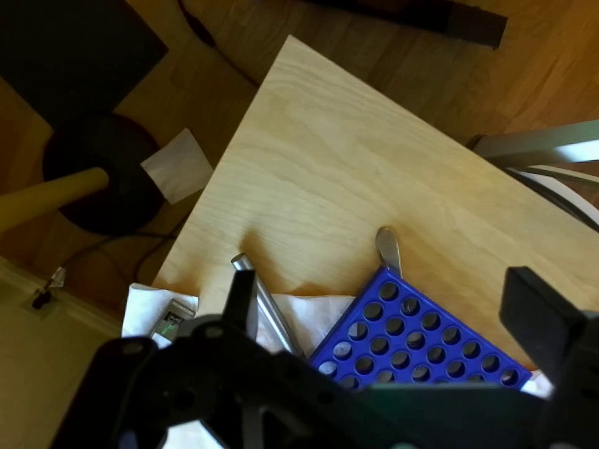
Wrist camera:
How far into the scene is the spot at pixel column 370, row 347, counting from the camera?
about 582 mm
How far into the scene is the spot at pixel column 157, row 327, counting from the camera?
about 616 mm
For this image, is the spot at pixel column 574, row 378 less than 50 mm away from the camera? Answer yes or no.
no
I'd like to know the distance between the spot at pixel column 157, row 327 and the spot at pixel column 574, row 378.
about 592 mm
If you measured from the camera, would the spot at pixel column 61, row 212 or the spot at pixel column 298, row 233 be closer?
the spot at pixel column 298, row 233
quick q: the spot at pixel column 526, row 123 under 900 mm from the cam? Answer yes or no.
no
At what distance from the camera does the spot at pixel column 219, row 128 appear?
about 1276 mm
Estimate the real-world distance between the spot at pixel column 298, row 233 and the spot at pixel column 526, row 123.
about 984 mm
